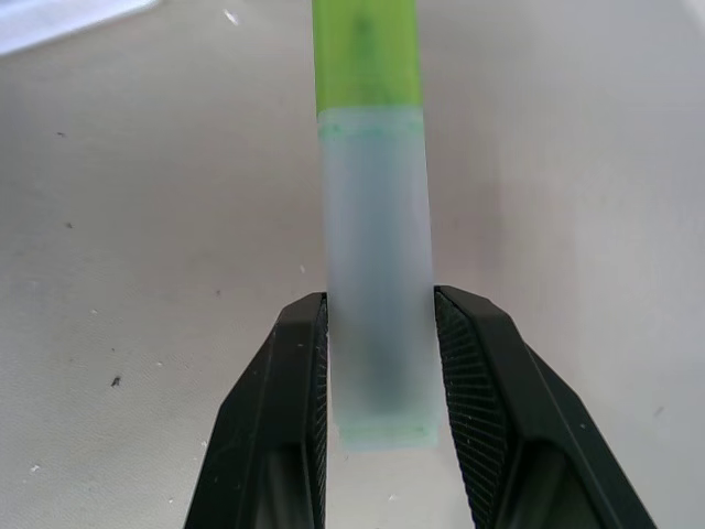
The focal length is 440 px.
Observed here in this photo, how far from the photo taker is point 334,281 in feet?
0.30

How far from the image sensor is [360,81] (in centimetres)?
8.9

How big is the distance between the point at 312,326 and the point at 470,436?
3.2 cm

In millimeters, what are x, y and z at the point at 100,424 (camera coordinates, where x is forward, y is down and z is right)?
(136, 51, -78)

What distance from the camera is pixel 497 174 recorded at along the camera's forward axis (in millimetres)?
142

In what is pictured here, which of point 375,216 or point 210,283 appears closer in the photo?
point 375,216

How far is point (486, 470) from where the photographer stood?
0.216ft

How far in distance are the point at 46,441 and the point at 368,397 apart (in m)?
0.11

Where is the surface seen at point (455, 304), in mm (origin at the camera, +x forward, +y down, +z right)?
(80, 8, 20)

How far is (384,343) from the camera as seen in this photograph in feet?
0.30

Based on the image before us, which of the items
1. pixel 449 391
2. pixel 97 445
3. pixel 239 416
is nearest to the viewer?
pixel 239 416

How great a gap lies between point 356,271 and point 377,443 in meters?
0.04

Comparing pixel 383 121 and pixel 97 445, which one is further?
pixel 97 445

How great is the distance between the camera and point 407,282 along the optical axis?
0.301 ft

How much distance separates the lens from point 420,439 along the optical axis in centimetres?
9.3

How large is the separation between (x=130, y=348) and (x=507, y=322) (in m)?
0.12

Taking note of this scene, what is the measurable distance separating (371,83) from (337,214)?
0.092ft

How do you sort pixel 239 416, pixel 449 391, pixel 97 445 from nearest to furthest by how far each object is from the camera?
pixel 239 416, pixel 449 391, pixel 97 445

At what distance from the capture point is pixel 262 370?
0.220 feet

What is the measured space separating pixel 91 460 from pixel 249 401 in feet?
0.34

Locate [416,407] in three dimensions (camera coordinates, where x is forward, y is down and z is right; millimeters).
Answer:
(92, 31, 15)

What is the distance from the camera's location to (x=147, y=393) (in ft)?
0.45

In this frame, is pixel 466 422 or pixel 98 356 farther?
pixel 98 356
